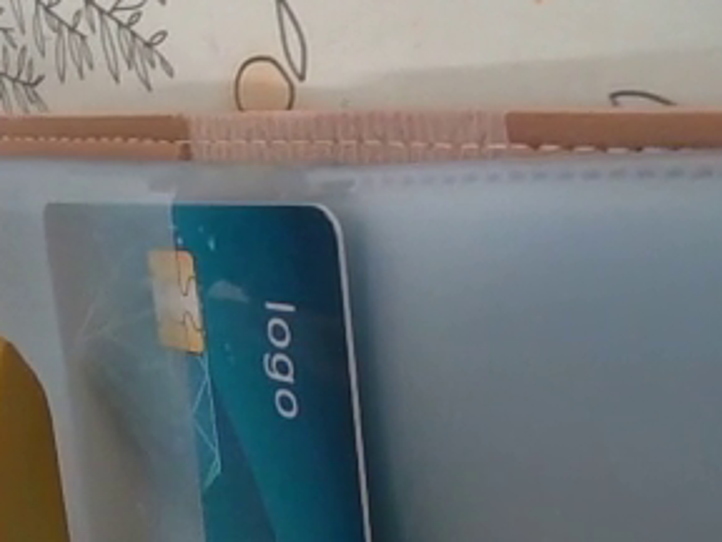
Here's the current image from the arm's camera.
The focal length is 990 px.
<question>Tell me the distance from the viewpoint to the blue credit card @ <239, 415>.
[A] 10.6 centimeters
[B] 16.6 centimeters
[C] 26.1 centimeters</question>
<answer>[A] 10.6 centimeters</answer>
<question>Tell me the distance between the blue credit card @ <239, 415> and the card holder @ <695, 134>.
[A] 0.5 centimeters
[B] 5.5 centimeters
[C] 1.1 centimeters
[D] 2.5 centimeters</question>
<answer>[B] 5.5 centimeters</answer>
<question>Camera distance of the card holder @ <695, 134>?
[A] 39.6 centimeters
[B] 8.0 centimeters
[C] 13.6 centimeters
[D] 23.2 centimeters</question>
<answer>[B] 8.0 centimeters</answer>
